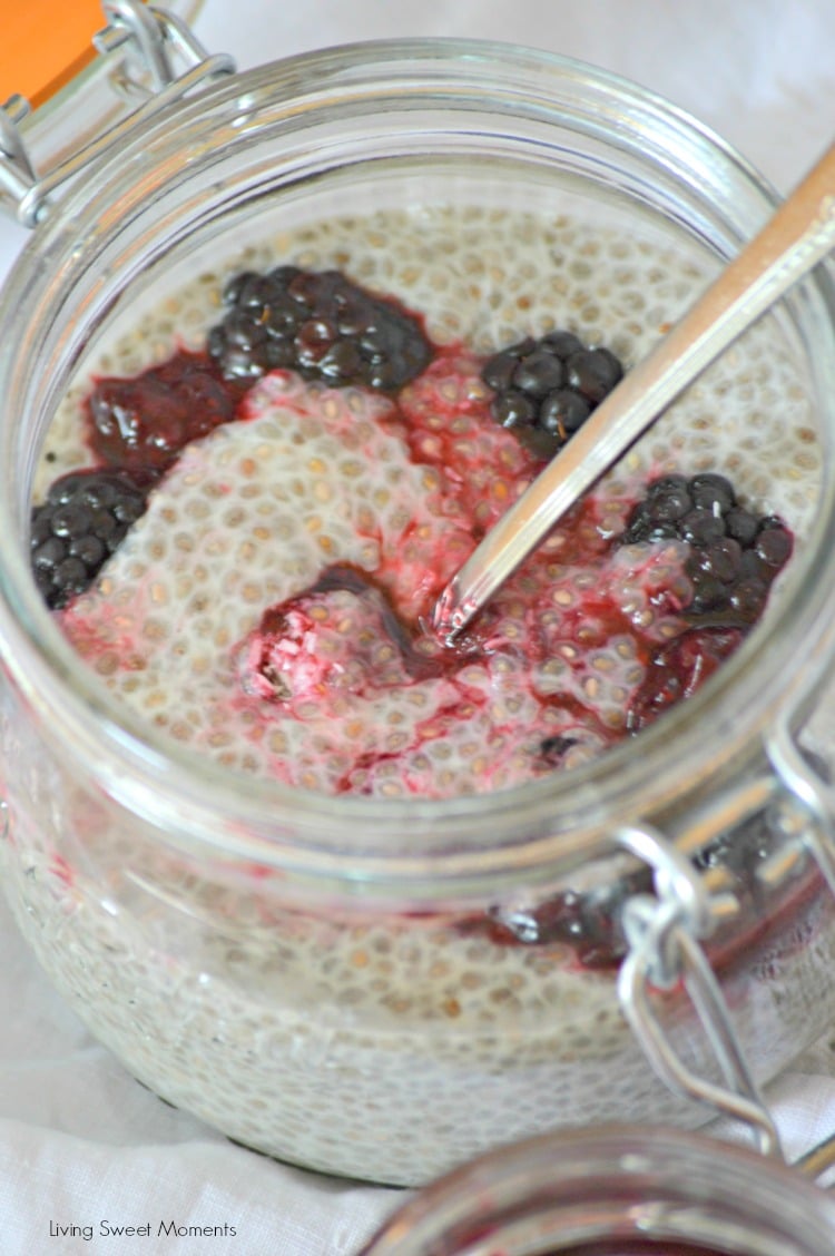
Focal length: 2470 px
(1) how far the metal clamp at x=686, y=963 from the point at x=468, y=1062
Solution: It comes to 3 cm.
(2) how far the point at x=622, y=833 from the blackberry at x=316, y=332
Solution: It comes to 9 cm.
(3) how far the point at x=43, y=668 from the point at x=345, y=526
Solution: It comes to 6 cm.
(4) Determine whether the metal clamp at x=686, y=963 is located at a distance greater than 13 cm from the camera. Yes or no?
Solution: yes
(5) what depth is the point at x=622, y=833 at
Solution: Around 23 cm.
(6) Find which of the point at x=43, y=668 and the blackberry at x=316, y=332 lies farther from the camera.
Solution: Probably the blackberry at x=316, y=332.
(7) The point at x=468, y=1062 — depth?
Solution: Around 25 cm.
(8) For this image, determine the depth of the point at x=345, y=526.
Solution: Estimated at 28 cm.
